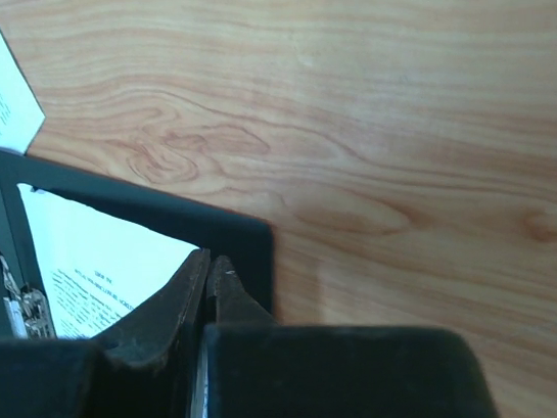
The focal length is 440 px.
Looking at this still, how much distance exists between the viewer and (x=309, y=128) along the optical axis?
0.139m

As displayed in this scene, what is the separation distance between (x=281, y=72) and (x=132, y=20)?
0.074 m

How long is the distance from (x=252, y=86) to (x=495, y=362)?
0.109 m

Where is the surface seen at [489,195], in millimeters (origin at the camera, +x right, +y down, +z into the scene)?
(52, -3, 116)

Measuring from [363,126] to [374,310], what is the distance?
5.9 cm

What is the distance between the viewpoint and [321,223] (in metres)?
0.147

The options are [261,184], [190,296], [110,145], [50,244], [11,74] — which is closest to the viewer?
[190,296]

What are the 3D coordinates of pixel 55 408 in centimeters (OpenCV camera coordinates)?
(-1.6, 1.4, 3.0)

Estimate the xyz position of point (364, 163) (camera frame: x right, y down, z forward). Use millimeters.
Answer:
(25, -14, 133)

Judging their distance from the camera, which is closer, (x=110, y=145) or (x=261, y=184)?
(x=261, y=184)

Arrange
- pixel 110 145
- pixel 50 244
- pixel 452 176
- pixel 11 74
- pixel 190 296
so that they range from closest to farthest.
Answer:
pixel 190 296 → pixel 452 176 → pixel 110 145 → pixel 11 74 → pixel 50 244

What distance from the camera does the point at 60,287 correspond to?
0.925 feet

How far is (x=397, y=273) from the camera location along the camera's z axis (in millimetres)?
137

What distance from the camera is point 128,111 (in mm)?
188

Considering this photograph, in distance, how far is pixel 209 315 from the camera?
9.2 centimetres

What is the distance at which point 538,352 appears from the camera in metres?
0.121

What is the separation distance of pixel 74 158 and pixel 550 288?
214 mm

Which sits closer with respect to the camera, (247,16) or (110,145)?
(247,16)

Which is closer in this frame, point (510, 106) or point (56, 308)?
point (510, 106)

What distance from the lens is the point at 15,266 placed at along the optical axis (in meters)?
0.317

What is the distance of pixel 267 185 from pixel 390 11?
6.7cm

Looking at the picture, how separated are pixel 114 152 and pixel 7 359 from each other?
0.185m

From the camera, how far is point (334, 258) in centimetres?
14.9
